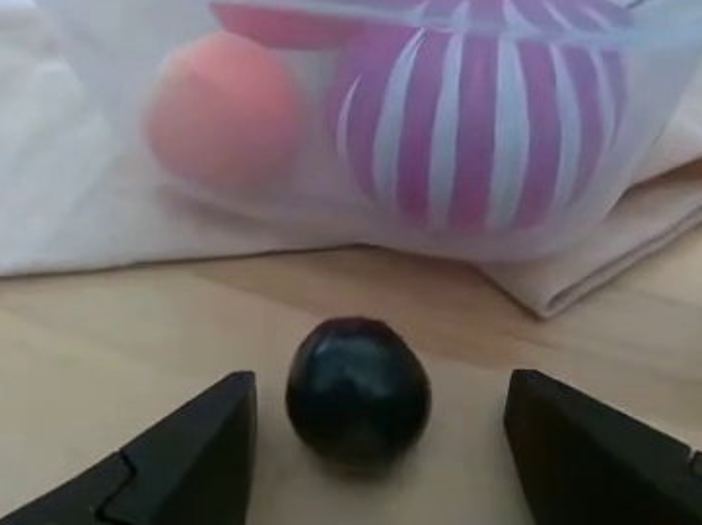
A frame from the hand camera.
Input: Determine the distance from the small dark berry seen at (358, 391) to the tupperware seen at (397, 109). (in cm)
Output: 4.4 cm
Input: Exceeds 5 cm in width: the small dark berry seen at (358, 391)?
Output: no
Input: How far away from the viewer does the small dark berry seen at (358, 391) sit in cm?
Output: 9.1 cm
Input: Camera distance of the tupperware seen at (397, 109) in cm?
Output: 9.9 cm
